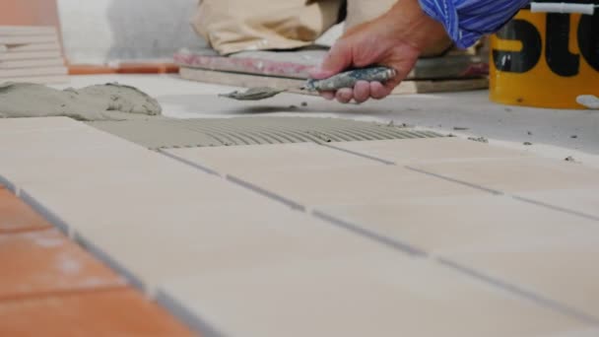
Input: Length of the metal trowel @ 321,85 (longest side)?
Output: 0.26 m.
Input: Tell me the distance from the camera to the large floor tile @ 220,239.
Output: 1.03 m.
